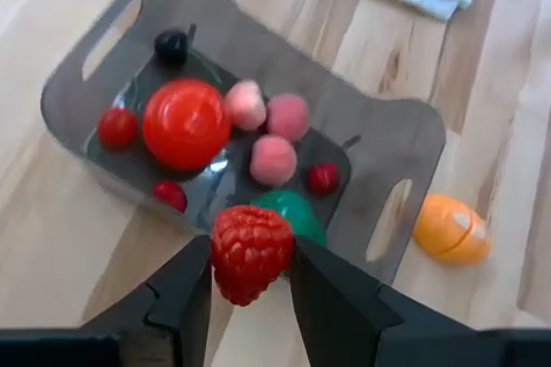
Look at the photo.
how wide is the red ball at (118, 122), more than 0.01 m?
yes
From where the camera stands, is the red ball at (118, 122) or the red berry at (251, 232) closer? Reply in plain English.
Of the red ball at (118, 122) and the red berry at (251, 232), the one in front from the camera's view is the red berry.
